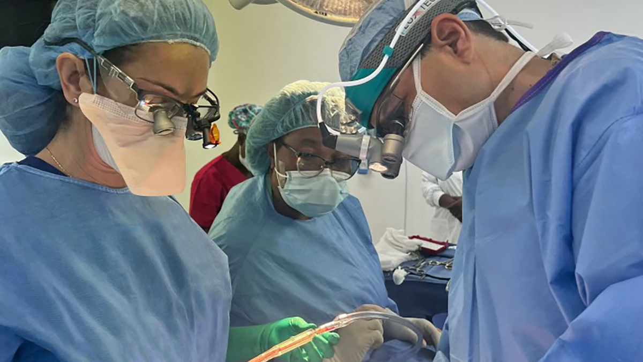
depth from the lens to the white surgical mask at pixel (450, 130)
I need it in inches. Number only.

31.8

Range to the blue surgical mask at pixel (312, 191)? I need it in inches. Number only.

47.2

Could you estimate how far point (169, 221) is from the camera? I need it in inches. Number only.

37.8

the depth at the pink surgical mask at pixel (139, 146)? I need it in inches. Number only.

34.6

